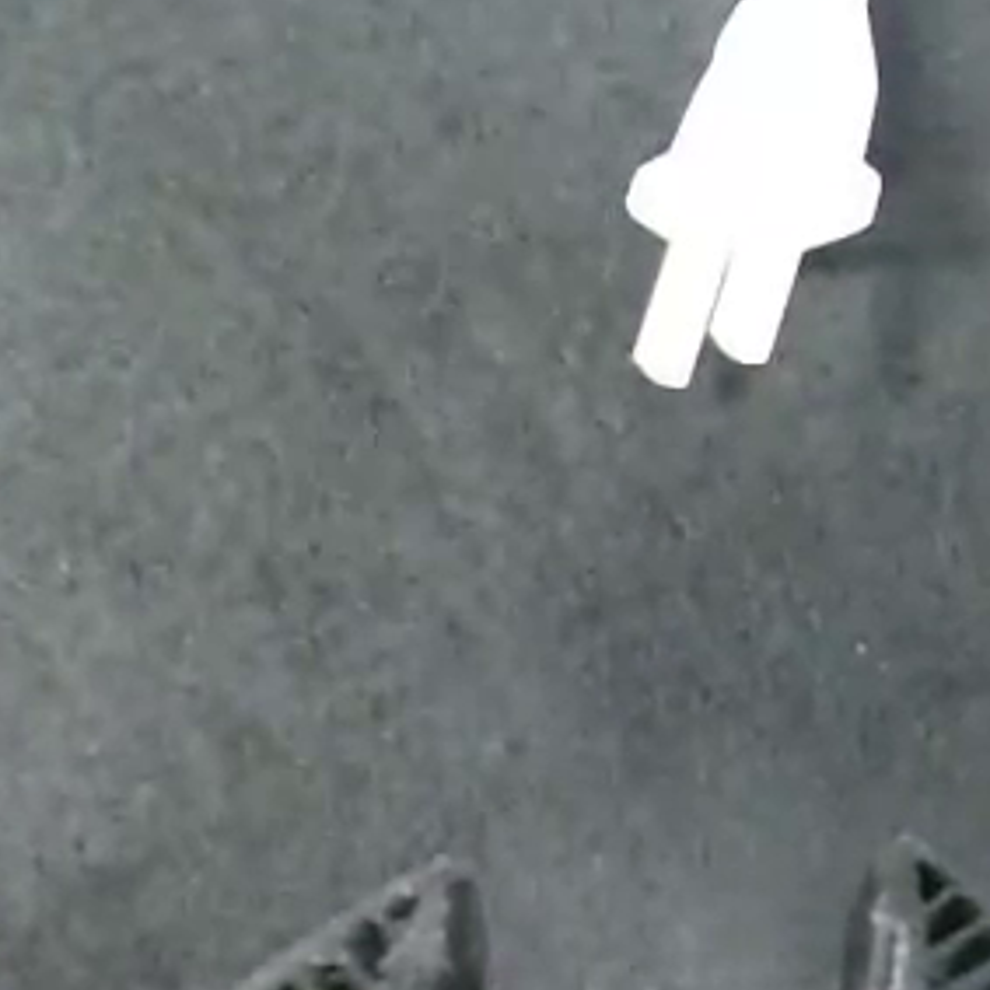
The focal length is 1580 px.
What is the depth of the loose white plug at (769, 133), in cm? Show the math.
Physical span: about 1.9 cm
Edge pixels: (696, 92), (879, 195)
Apparent span = sqrt((879 - 696)^2 + (195 - 92)^2) = 210 px
Distance = focal length * physical span / apparent span = 1580 * 1.9 / 210 = 14.3 cm
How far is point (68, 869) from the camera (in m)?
0.161
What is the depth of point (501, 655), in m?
0.154
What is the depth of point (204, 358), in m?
0.160
